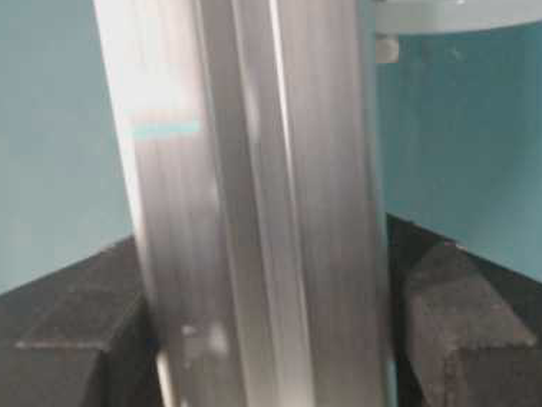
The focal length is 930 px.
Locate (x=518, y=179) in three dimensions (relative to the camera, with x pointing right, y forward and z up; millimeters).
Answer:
(68, 254, 6)

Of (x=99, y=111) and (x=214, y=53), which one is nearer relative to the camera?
(x=214, y=53)

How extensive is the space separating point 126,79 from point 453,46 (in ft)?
0.498

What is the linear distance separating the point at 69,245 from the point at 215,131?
171mm

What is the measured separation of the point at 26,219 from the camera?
0.861ft

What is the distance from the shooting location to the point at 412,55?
0.785ft

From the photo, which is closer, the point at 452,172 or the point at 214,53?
the point at 214,53

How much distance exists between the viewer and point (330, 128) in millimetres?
104

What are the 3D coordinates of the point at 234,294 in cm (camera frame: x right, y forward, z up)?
(-0.4, 10.9, -1.1)

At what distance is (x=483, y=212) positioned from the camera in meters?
0.258

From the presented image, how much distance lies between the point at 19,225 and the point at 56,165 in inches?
0.87

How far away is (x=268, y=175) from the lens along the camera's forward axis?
0.106 metres

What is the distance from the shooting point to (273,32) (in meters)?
0.101

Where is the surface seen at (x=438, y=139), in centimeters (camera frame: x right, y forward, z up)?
(4.5, 24.9, 1.7)

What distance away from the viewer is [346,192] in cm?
10.6

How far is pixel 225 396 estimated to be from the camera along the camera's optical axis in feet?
0.373

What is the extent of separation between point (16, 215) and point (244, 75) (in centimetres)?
17.4

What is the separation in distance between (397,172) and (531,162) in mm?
36

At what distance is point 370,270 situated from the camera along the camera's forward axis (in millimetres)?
109

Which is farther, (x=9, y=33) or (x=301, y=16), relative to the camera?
(x=9, y=33)
